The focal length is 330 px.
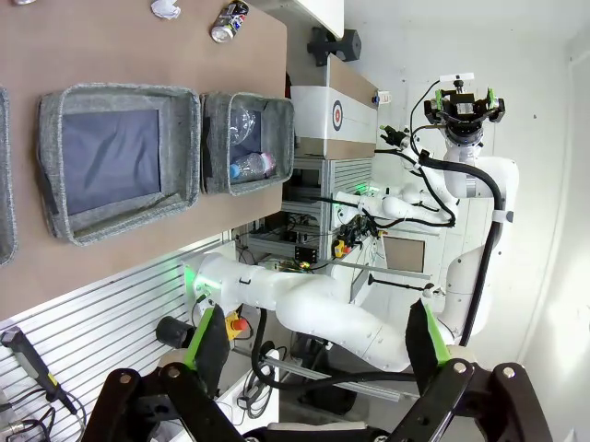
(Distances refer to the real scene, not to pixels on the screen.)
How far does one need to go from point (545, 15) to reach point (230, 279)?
3.646 m

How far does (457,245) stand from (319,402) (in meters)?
2.091

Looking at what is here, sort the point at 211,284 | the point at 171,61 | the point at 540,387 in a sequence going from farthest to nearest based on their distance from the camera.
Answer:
the point at 540,387, the point at 211,284, the point at 171,61

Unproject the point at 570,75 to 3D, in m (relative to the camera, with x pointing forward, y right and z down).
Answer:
(2.200, 2.610, -1.458)

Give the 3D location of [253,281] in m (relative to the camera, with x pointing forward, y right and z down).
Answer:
(0.881, -0.120, 0.145)

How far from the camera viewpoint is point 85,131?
434mm

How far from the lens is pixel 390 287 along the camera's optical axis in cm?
354.9

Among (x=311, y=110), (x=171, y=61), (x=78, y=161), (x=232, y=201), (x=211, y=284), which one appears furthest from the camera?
(x=311, y=110)

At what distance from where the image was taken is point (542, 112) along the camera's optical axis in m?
2.468

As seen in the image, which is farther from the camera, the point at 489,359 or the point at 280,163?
the point at 489,359

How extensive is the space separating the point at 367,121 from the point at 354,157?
411 millimetres

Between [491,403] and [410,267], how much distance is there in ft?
9.032

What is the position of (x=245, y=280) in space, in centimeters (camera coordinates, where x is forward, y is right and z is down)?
(88.6, -14.3, 14.3)

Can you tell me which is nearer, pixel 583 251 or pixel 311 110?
pixel 311 110

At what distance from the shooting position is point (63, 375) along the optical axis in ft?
1.829

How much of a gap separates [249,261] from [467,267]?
1.945 m

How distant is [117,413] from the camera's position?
79 mm

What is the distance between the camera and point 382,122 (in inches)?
130.82

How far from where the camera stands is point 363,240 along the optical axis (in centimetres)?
240.1

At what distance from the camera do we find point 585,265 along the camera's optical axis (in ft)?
6.790

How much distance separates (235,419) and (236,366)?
0.680 feet

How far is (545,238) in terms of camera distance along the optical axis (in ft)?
8.880

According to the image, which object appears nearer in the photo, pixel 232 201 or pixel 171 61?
pixel 171 61
